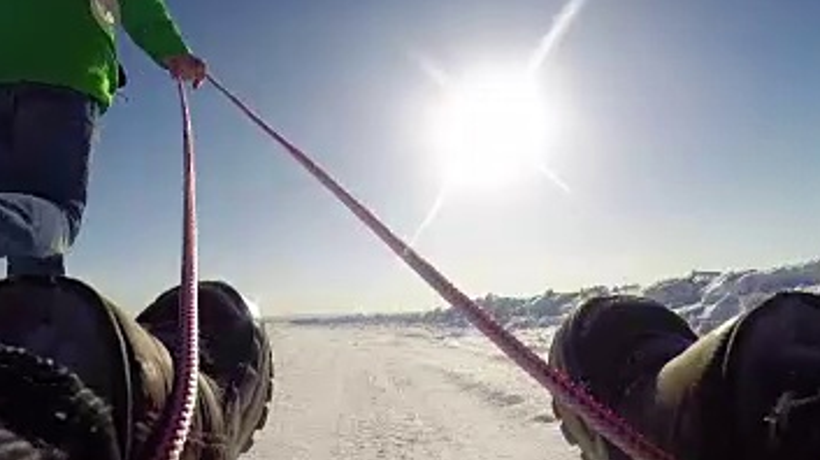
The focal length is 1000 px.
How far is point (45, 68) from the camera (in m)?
3.15
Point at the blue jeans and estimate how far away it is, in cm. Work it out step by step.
Pixel: (24, 175)
Opposite edges: (8, 272), (38, 84)
Apparent size = sqrt((38 - 8)^2 + (272 - 84)^2) = 190 px
Physical size: about 59.3 cm
Distance = focal length * physical size / apparent size = 1000 * 59.3 / 190 = 312.1 cm
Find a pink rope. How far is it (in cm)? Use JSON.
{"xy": [530, 361], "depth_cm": 147.2}
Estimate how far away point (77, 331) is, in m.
1.33
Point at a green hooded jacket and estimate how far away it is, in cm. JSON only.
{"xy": [26, 17], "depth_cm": 316.4}
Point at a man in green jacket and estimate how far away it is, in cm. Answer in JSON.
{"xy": [5, 110], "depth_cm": 315.9}
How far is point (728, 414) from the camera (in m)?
1.42
